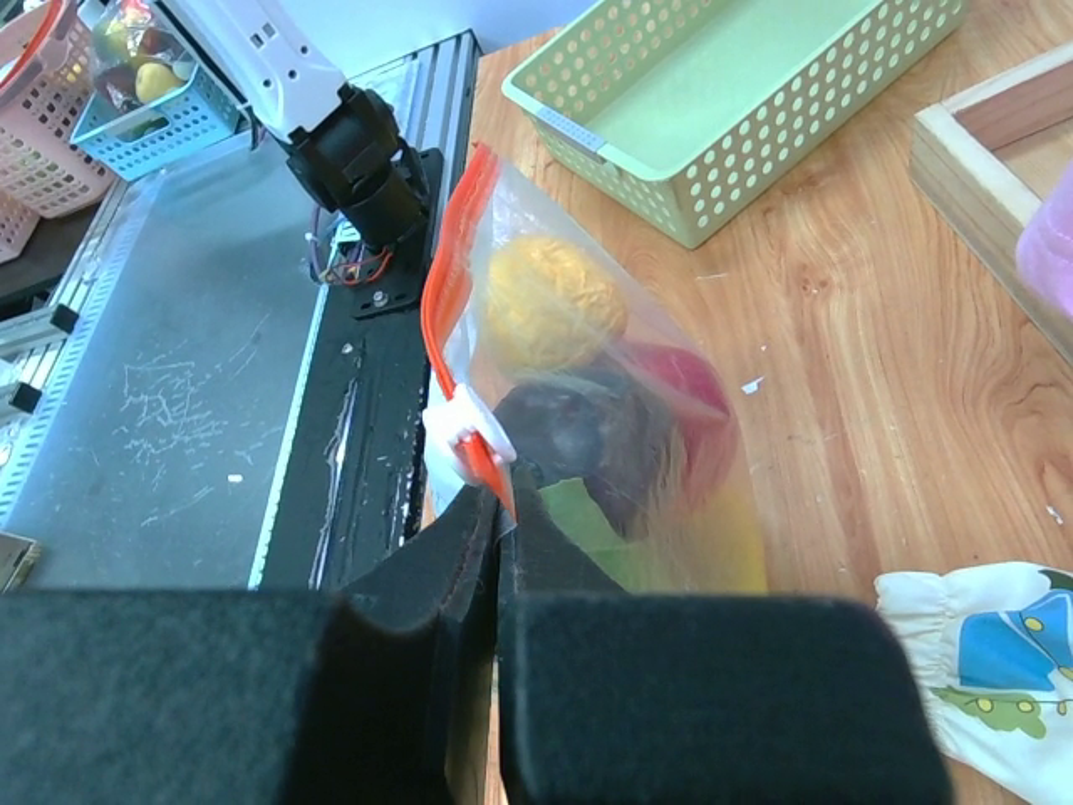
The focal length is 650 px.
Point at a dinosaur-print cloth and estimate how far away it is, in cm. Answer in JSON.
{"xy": [984, 633], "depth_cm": 25.9}
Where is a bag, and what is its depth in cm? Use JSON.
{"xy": [567, 378], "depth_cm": 18.6}
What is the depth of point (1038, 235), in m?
0.182
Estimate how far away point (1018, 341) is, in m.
0.353
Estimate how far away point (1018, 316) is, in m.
0.360
